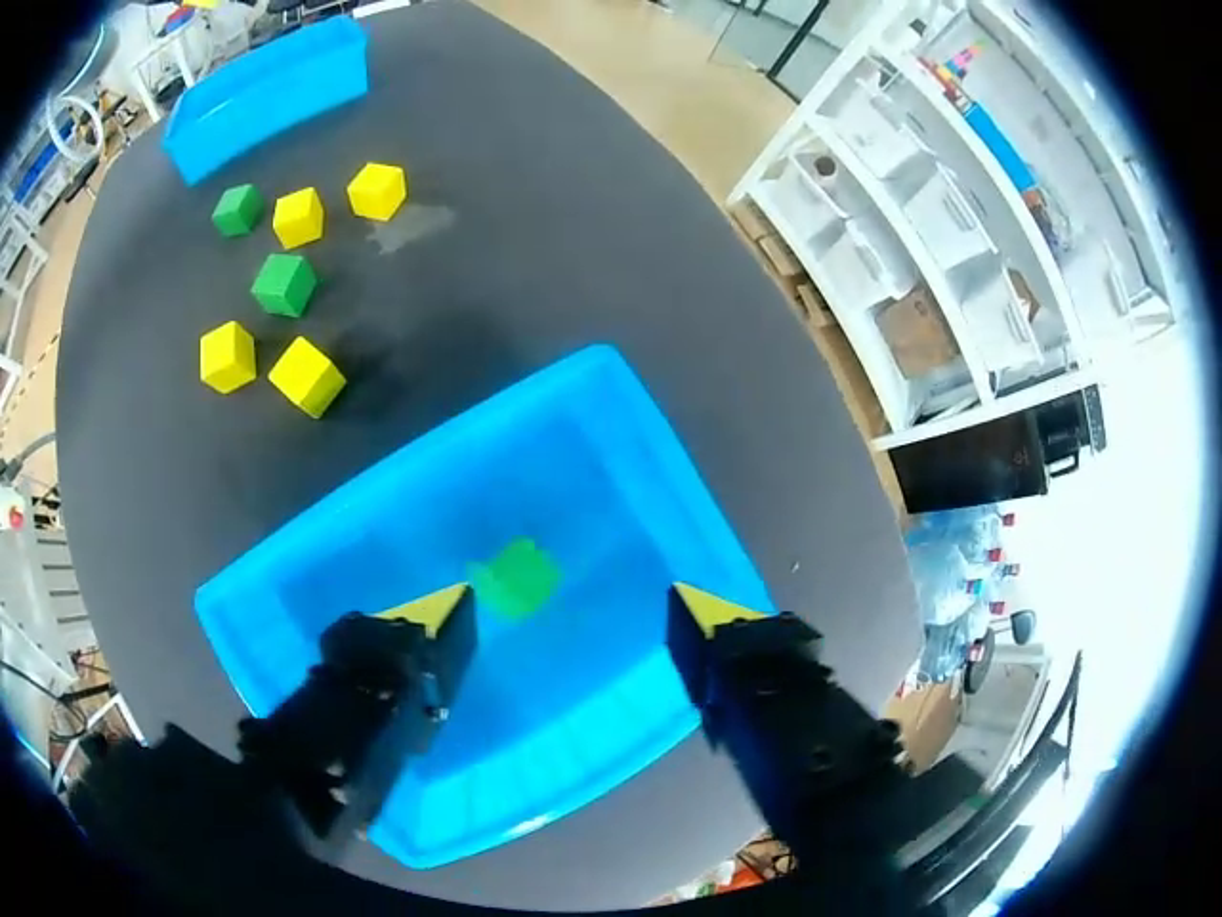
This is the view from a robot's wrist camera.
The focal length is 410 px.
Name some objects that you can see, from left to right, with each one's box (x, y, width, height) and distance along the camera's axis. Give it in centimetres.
1. blue plastic bin: [197, 346, 576, 521], 19.3 cm
2. green cube: [252, 254, 65, 63], 18.0 cm
3. yellow cube: [269, 336, 77, 82], 17.3 cm
4. yellow cube: [273, 187, 52, 61], 18.7 cm
5. yellow cube: [348, 162, 59, 60], 20.4 cm
6. green cube: [468, 539, 93, 82], 20.4 cm
7. cardboard box: [729, 199, 46, 42], 125.6 cm
8. cardboard box: [758, 235, 48, 44], 123.0 cm
9. cardboard box: [794, 283, 42, 46], 123.1 cm
10. white storage bin: [817, 220, 101, 89], 97.7 cm

